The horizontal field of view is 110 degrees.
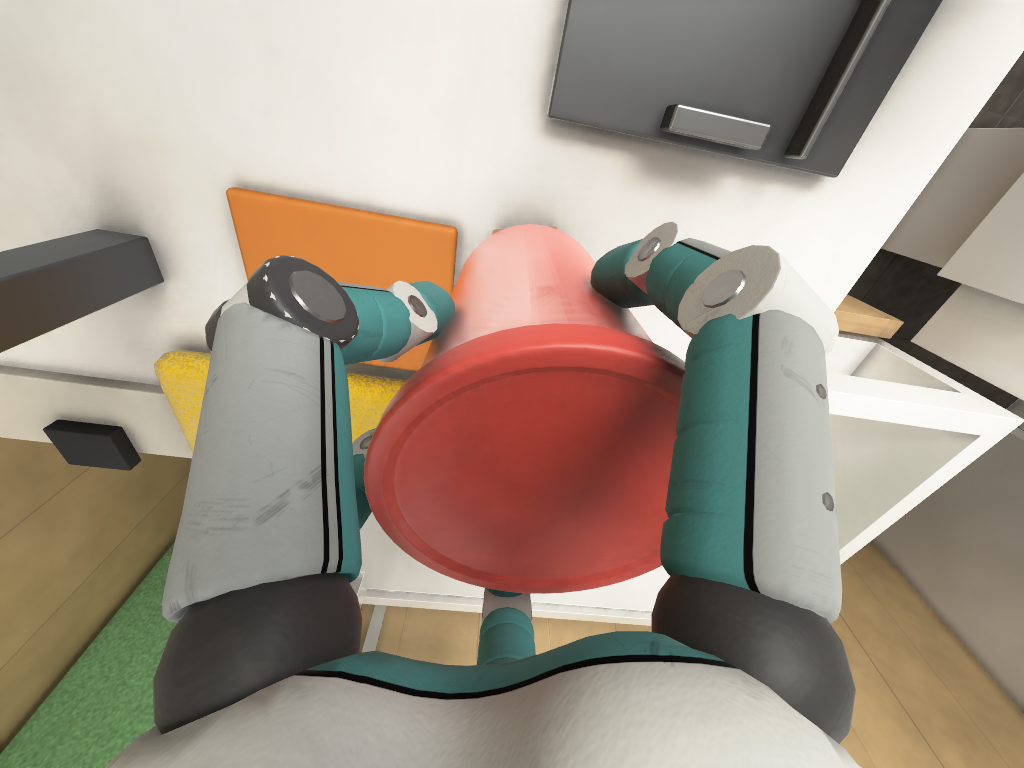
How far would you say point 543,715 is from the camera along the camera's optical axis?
3.0 centimetres

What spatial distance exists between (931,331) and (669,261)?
1.311 m

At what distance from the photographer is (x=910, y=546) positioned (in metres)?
1.709

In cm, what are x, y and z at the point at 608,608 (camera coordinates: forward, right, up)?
(116.0, 30.9, -71.8)

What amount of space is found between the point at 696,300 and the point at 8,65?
412mm

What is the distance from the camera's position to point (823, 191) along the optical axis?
25.9cm

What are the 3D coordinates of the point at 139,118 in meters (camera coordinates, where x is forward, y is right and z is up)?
(0.235, -0.241, 0.172)

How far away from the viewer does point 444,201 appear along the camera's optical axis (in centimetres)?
26.2

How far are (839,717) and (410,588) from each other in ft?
4.171

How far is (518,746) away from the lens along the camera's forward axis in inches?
1.16

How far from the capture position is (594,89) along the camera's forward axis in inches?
8.55

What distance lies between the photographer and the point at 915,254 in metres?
0.997

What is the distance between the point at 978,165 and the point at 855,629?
5.422 feet

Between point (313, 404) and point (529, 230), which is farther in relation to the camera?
point (529, 230)

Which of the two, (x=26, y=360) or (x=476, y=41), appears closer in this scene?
(x=476, y=41)

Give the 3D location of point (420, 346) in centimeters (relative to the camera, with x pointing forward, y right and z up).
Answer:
(31.7, -8.0, 3.3)

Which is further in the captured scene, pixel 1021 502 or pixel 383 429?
pixel 1021 502

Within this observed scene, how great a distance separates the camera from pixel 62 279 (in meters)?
0.224

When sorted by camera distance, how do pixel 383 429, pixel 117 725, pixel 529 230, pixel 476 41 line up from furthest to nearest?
pixel 117 725 → pixel 476 41 → pixel 529 230 → pixel 383 429

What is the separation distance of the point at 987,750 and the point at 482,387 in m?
2.293

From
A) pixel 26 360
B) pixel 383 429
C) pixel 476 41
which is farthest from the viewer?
pixel 26 360

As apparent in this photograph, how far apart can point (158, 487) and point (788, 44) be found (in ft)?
5.070

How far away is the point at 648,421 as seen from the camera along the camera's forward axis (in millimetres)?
80
